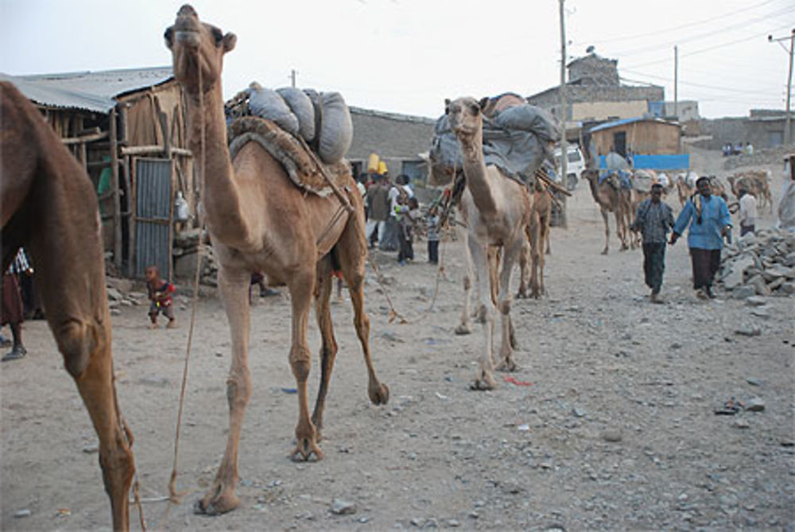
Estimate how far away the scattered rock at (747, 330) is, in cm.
857.8
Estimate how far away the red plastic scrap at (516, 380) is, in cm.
689.3
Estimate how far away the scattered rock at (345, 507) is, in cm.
412.5
